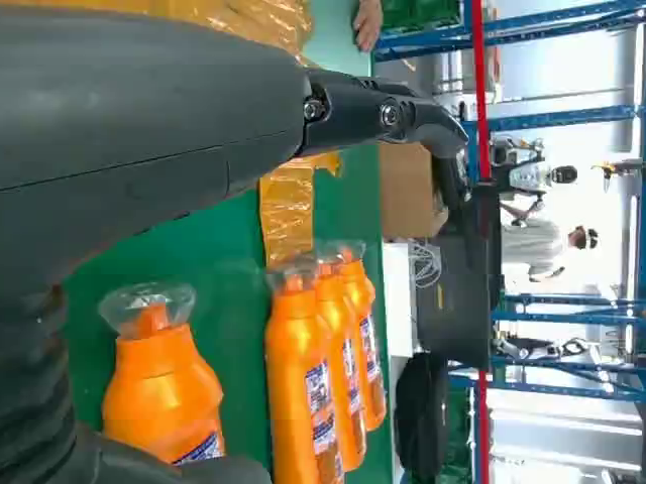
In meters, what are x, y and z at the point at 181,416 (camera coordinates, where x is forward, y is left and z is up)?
(0.276, 0.088, -0.109)

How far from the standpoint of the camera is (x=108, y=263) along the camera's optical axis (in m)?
0.311

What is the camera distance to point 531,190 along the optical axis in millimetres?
3355

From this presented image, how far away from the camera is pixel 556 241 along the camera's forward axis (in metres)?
2.912

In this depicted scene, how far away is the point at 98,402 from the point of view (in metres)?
0.300

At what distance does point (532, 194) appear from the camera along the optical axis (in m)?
3.391

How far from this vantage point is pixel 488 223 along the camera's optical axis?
4.457ft

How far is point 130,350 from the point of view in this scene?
0.923 feet

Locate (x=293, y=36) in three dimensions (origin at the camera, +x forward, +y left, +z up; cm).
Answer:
(52.4, 3.5, 24.7)

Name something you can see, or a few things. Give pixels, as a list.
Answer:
- orange bottle (163, 396)

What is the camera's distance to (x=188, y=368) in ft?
0.957
